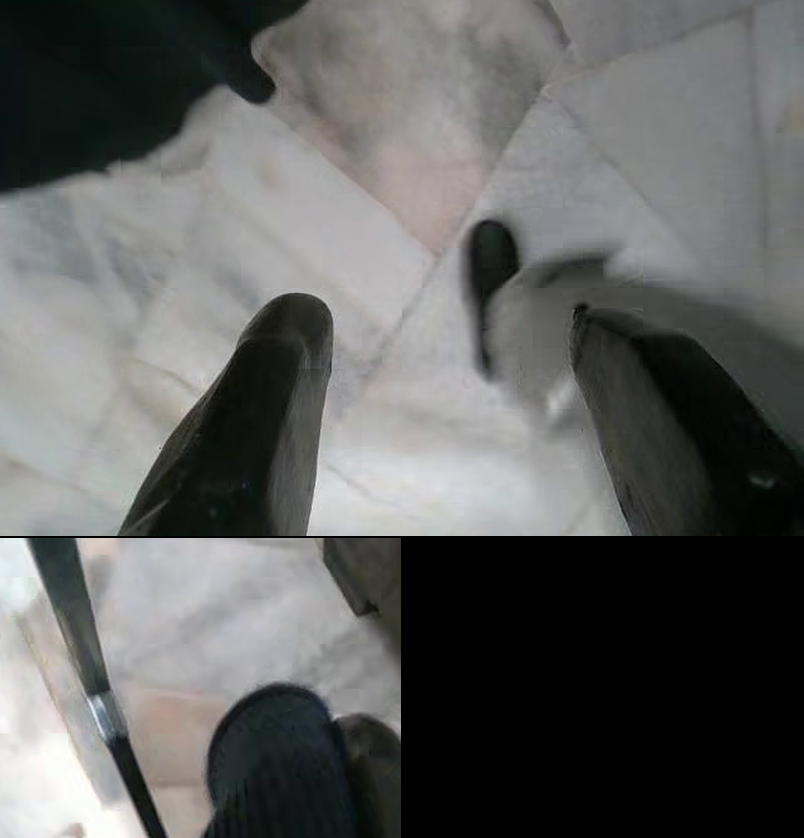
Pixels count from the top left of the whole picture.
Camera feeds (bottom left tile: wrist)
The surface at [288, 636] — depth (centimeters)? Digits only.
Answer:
86.8
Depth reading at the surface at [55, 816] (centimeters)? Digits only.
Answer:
75.1
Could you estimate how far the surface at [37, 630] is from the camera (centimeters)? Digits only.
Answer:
85.5
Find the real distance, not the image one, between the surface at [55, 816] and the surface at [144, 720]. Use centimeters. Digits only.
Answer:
17.4
